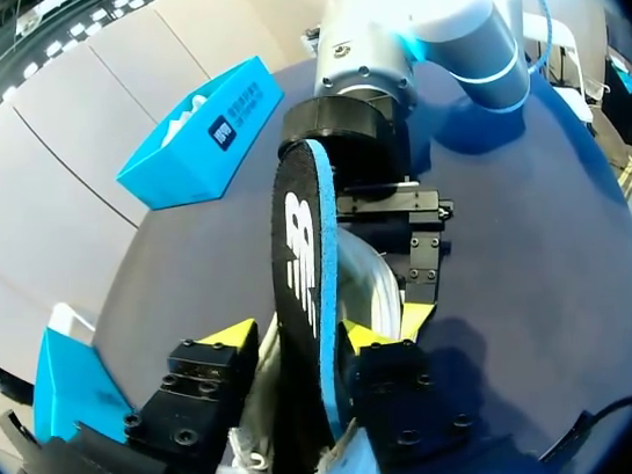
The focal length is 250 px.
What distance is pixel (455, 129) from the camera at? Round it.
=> ~27 cm
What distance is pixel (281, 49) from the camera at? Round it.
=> ~199 cm
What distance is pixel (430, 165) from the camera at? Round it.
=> ~26 cm
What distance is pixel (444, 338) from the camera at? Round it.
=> ~17 cm
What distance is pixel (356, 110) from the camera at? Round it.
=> ~12 cm
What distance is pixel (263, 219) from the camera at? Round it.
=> ~33 cm
